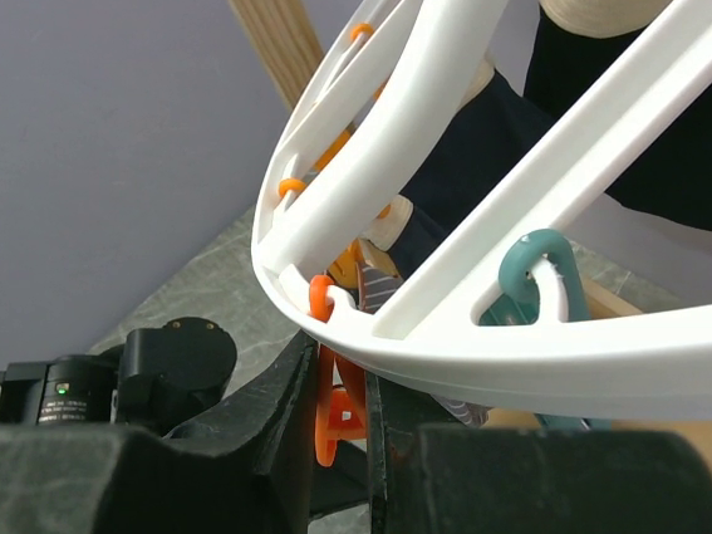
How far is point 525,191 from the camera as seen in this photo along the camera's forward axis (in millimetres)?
114

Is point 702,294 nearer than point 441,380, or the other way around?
point 441,380

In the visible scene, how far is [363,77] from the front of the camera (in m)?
0.198

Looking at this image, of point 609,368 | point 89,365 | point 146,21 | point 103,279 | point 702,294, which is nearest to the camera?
point 609,368

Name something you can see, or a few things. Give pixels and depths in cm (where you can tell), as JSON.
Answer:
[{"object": "orange clothespin", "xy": [327, 421], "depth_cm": 13.7}, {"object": "hanger", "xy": [514, 357]}]

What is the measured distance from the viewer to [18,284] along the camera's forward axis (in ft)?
2.285

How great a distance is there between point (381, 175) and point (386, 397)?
7.9cm

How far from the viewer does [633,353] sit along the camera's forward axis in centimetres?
7.7

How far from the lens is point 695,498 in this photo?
3.0 centimetres

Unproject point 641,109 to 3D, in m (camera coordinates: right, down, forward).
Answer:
(0.064, -0.036, 0.111)

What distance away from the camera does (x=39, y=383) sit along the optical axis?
1.068 ft

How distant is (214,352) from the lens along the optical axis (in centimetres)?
32.1

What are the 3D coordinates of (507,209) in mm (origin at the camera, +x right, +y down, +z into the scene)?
(35, -13, 114)

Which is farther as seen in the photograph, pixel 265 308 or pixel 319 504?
pixel 265 308

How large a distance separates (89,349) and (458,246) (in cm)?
84.6

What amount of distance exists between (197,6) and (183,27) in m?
0.032

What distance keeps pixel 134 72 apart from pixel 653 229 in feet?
2.146

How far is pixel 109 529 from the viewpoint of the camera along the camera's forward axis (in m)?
0.032
